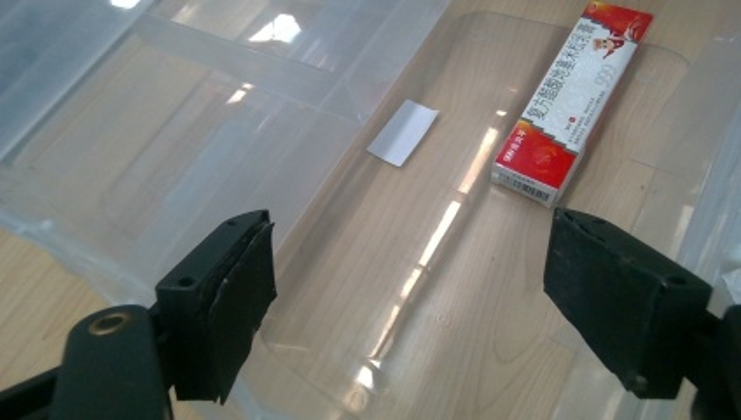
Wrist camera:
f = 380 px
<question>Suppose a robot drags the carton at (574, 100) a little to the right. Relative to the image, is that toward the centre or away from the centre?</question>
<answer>away from the centre</answer>
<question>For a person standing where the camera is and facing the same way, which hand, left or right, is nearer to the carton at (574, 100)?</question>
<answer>right</answer>
